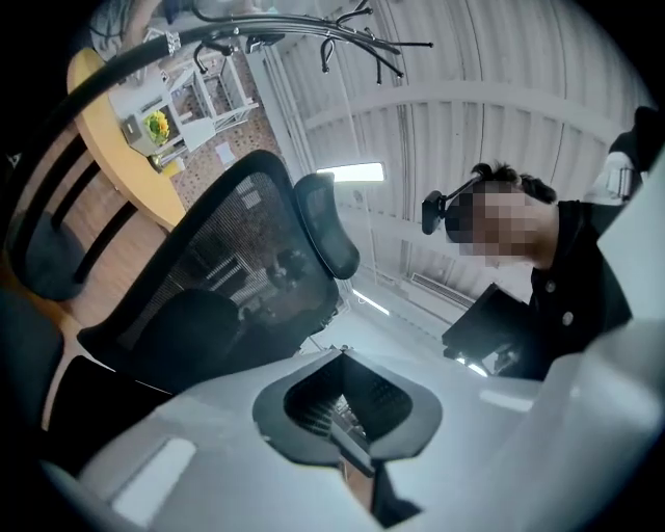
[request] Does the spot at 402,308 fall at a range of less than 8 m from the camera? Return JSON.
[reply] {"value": true}
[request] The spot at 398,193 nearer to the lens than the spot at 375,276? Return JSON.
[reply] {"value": true}
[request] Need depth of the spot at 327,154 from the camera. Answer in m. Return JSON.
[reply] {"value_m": 2.09}
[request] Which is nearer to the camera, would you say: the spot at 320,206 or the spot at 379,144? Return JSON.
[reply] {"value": "spot at 320,206"}
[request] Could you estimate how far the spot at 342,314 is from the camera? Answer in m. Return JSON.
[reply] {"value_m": 4.13}
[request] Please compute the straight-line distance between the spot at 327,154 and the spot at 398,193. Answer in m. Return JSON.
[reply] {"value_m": 1.23}
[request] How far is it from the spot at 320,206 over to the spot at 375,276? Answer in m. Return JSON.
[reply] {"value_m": 2.85}
